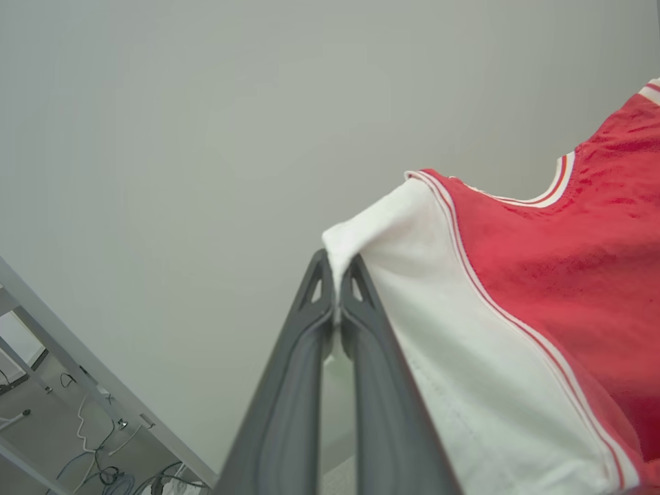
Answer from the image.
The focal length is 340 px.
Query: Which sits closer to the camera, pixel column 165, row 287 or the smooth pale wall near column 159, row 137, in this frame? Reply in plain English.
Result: I'd say the smooth pale wall near column 159, row 137.
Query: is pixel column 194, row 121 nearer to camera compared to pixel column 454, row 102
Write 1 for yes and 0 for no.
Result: 1
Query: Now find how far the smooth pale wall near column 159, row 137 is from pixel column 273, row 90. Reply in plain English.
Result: Looks like 7 inches.
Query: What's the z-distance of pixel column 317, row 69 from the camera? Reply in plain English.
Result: Approximately 18 inches.
